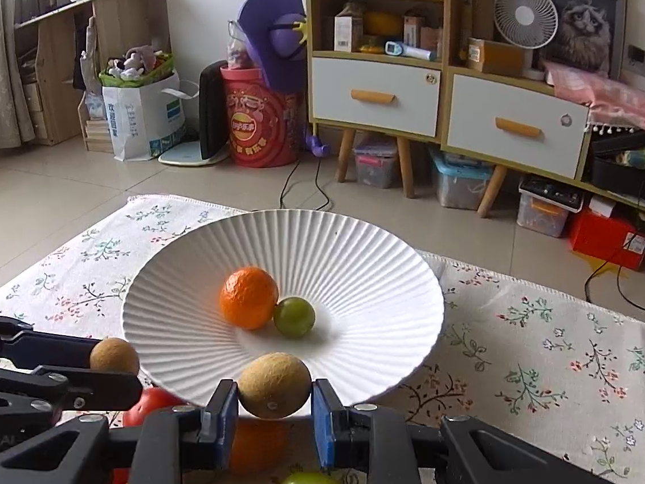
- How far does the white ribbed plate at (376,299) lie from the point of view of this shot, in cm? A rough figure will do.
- 28 centimetres.
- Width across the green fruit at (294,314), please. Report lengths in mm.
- 26 millimetres.
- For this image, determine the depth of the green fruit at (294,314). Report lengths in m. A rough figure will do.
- 0.27 metres.
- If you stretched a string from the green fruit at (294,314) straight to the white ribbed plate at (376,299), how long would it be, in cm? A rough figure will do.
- 6 centimetres.
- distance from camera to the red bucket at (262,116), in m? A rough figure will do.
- 1.24 metres.
